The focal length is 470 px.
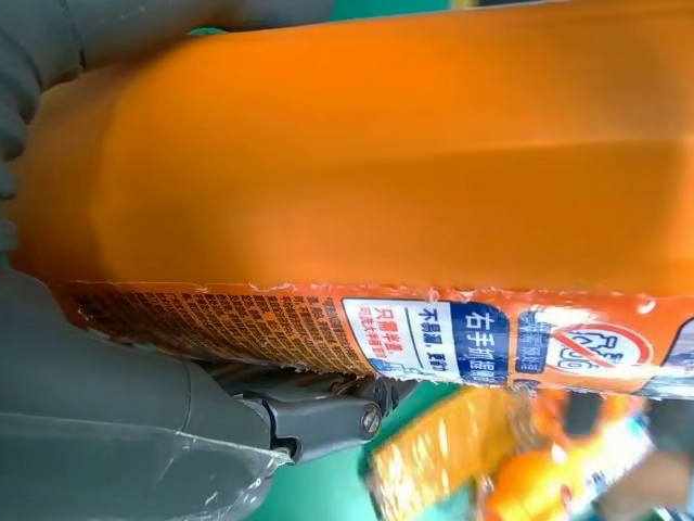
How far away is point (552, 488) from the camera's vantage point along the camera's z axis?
19.28 inches

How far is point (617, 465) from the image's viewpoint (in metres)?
0.510

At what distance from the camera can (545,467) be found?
0.499 metres

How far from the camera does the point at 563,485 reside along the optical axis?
0.492 meters

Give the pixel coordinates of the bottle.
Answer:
(422, 152)
